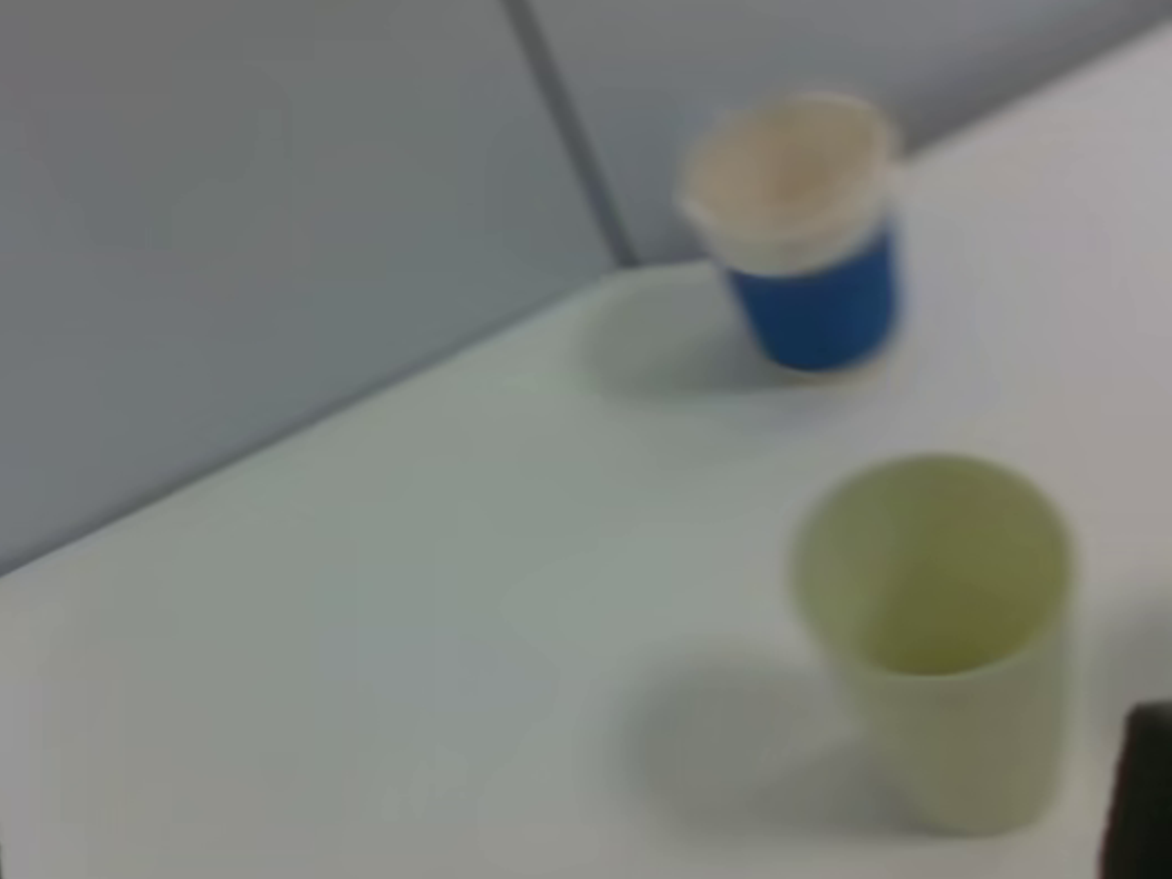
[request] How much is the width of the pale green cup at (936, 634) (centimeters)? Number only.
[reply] 6.1
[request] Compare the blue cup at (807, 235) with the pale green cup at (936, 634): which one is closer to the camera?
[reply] pale green cup
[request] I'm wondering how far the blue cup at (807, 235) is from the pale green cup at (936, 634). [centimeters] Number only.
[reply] 15.9
